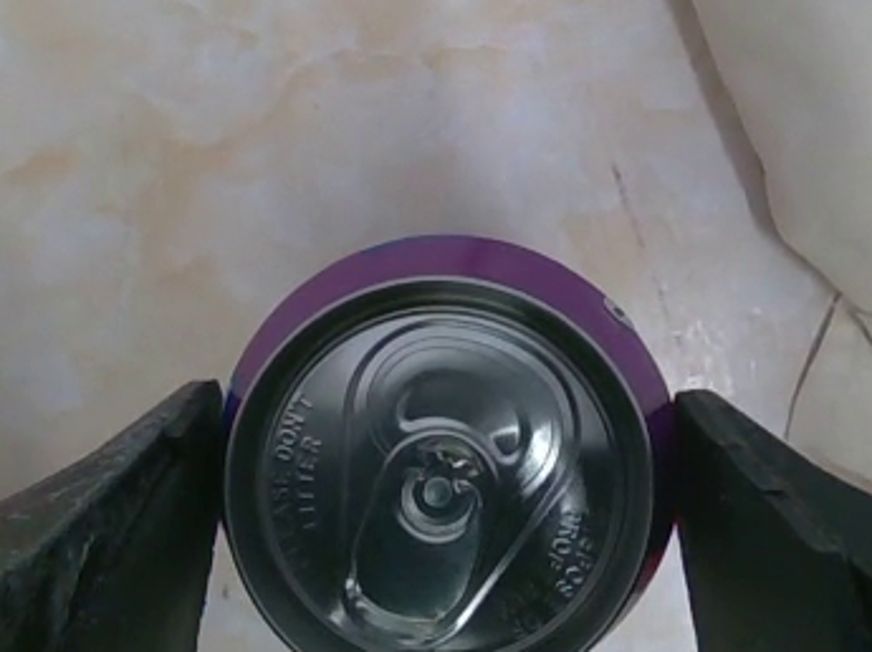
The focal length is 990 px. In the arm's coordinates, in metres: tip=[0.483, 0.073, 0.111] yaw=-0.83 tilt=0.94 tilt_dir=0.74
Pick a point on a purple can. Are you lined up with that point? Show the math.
Purple can: at (448, 410)
Going straight down, the gripper lands at: (460, 413)
Error right in the picture ≈ -0.001 m
Error up in the picture ≈ 0.002 m
Picture right, in the arm's axes = (cos(yaw), sin(yaw)) = (cos(-0.83), sin(-0.83)) = (0.675, -0.738)
Picture up, in the arm's axes = (-sin(yaw), cos(yaw)) = (0.738, 0.675)
Move = error right × picture right + error up × picture up = -0.001 × (0.675, -0.738) + 0.002 × (0.738, 0.675) = (0.001, 0.002) m
New position = tip + move = (0.483, 0.073) + (0.001, 0.002) = (0.484, 0.075) m
Length of the move = √(0.001² + 0.002²) = 0.002 m
Lined up (within 0.02 m)? 0.002 < 0.02, so yes
